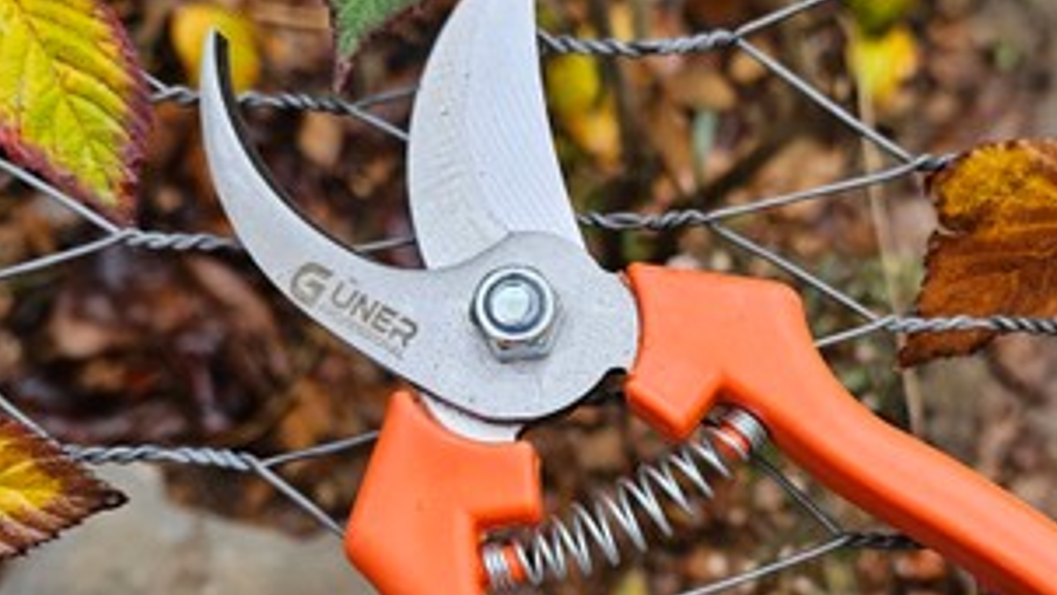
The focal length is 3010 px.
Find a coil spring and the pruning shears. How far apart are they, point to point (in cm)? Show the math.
Coil spring: pixel (628, 509), depth ≈ 46.9 cm
Pruning shears: pixel (715, 407), depth ≈ 46.6 cm
Offset across the image ≈ 2.1 cm
Depth offset = 46.9 - 46.6 = 0.3 cm
Straight-line distance = sqrt(offset across the image^2 + depth offset^2) = sqrt(2.1^2 + 0.3^2) = 2.1 cm
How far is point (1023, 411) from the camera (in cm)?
71.6
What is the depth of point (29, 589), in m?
0.65
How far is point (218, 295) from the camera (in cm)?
70.9
